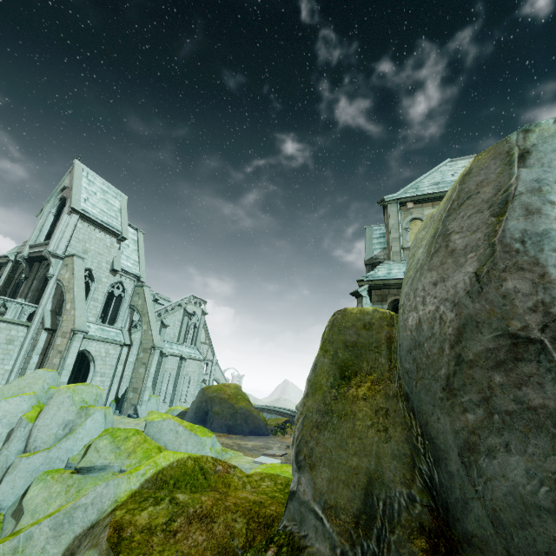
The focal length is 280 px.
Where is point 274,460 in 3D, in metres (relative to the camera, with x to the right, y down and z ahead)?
(-0.18, 8.36, 12.77)

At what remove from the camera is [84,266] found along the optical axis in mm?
24094

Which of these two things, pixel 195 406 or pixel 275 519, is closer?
pixel 275 519

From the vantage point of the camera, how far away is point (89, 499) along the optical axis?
3.62 metres

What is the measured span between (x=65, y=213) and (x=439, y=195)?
90.3ft

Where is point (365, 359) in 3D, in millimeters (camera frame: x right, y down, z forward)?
(775, 721, 2467)

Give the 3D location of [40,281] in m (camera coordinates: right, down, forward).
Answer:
(-19.94, 0.33, 23.33)

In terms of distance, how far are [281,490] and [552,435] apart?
3.89 meters

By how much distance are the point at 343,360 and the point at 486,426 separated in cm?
119

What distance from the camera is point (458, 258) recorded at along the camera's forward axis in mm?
1738

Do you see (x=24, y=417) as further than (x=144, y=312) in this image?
No

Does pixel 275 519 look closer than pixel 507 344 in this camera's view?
No

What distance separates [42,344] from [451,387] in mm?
26121

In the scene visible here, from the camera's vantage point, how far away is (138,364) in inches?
960

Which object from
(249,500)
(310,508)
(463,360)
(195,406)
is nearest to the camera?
(463,360)

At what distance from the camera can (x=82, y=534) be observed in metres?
3.38

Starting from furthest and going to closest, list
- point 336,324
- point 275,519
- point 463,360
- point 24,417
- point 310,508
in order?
point 24,417 → point 275,519 → point 336,324 → point 310,508 → point 463,360

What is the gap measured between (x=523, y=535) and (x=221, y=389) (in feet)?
78.2

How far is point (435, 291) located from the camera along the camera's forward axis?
1808 mm

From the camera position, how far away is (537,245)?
141cm

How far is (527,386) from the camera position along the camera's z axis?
1.26 meters

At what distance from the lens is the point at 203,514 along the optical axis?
129 inches

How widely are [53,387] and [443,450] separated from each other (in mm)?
21252
